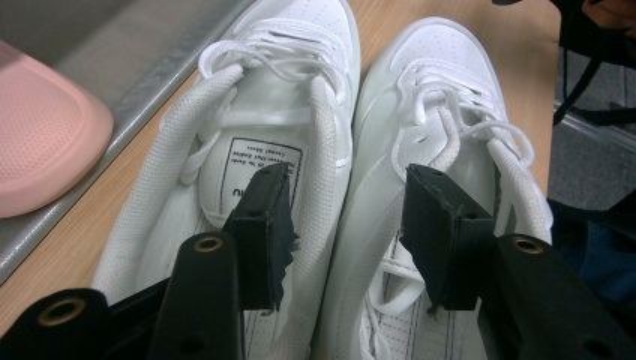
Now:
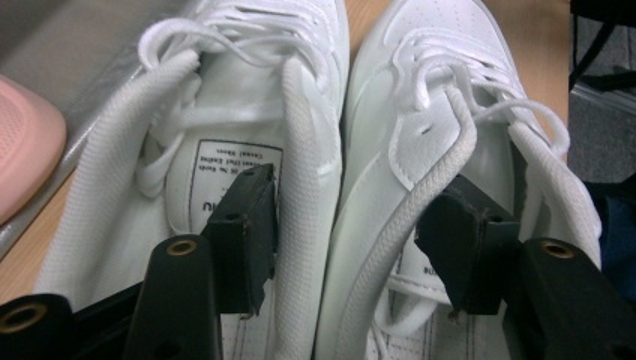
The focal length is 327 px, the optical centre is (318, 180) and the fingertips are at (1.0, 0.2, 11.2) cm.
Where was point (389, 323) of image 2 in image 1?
[382, 302]
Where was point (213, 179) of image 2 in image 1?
[243, 170]
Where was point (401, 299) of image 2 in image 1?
[394, 280]
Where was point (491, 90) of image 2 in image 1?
[477, 113]
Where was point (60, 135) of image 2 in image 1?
[109, 128]
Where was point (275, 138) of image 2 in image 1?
[295, 140]
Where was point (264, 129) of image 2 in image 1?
[288, 132]
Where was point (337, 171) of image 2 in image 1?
[348, 166]
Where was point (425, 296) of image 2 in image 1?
[414, 278]
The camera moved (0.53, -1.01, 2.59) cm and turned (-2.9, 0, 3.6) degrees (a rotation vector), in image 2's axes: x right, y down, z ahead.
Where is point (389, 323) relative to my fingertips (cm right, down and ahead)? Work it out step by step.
Match in image 1: (382, 302)
Lens distortion: small
With the camera's turn undone = (382, 302) rotated by (2.9, 0, -3.6) degrees = (388, 279)
Shift in y = 279 - 323 = -44 px
Pixels from centre = 279 - 180 = 99 px
Depth = (focal length · move down - pixels from centre · move ahead) / shift = (327 · (-1.01) - 99 · 2.59) / (-44) = (-330.27 - 256.41) / (-44) = -586.68 / (-44) = 13.3 cm
Right of the camera = (x - centre x) · depth / focal length = (389 - 318) · 13.3 / 327 = 2.9 cm
Down from the camera = (y - centre y) · depth / focal length = (323 - 180) · 13.3 / 327 = 5.8 cm
Offset = (right, down, depth) - fingertips = (2.9, 5.8, 13.3) - (1.0, 0.2, 11.2) = (1.9, 5.6, 2.1) cm
Would the fingertips close on that exact spot? no
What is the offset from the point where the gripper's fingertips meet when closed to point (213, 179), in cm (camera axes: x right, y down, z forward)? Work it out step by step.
Match in image 1: (243, 170)
Lens distortion: small
With the camera's turn undone = (243, 170) rotated by (2.9, 0, -3.6) degrees = (242, 158)
Shift in x = 242 - 213 = 29 px
Pixels from centre = 242 - 318 = -76 px
Depth = (focal length · move right - pixels from centre · move ahead) / shift = (327 · 0.53 - (-76) · 2.59) / 29 = (173.31 - (-196.84)) / 29 = 370.15 / 29 = 12.8 cm
Right of the camera = (x - centre x) · depth / focal length = (213 - 318) · 12.8 / 327 = -4.1 cm
Down from the camera = (y - centre y) · depth / focal length = (179 - 180) · 12.8 / 327 = 0.0 cm
Offset = (right, down, depth) - fingertips = (-4.1, 0.0, 12.8) - (1.0, 0.2, 11.2) = (-5.1, -0.2, 1.6) cm
Would the fingertips close on that exact spot? no
